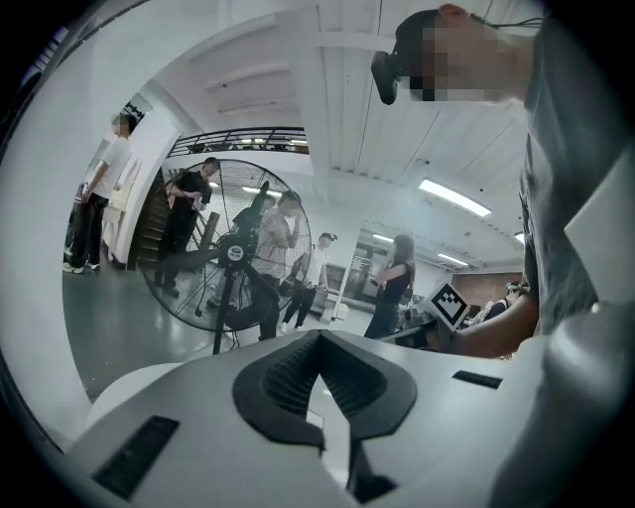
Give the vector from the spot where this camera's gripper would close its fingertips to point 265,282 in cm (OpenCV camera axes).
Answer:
(-25.7, 8.7, 57.4)

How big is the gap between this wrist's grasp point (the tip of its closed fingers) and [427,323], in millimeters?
177

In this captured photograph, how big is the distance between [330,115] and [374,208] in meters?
2.22

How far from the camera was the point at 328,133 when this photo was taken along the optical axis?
168.0 centimetres

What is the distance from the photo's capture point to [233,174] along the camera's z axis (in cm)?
52.7

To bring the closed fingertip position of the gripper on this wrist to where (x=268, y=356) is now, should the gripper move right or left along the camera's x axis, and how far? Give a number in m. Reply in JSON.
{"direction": "left", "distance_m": 0.034}

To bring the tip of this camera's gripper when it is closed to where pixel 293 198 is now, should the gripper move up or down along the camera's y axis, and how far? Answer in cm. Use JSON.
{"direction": "up", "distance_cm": 31.7}

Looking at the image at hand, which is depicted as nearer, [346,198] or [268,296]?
[268,296]

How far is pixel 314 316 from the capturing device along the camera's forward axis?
326.5 cm

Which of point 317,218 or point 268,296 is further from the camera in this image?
point 317,218

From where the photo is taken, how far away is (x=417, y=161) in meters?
1.63

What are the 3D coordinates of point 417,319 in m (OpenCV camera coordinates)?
(0.163, 0.110, 0.205)

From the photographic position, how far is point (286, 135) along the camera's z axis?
2.78 meters

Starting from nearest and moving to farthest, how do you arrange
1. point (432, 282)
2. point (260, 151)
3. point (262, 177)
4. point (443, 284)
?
point (443, 284) → point (262, 177) → point (260, 151) → point (432, 282)

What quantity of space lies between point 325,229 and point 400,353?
3.51m

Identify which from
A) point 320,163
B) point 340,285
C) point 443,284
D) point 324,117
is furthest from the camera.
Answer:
point 340,285

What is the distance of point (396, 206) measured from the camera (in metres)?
2.81

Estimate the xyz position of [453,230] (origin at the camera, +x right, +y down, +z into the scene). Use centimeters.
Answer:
(326.7, -53.8, 281.1)

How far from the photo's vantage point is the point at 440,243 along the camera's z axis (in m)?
3.77

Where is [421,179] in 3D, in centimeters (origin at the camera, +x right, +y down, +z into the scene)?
(161.5, -115.5, 190.4)

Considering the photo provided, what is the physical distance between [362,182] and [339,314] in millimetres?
3029

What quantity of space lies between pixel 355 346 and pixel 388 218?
12.800 ft

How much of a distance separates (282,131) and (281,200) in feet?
11.01

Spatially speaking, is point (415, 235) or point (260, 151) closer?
point (260, 151)

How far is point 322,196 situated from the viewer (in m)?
3.18

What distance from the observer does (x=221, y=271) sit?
57.8 cm

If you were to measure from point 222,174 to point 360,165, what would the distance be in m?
2.24
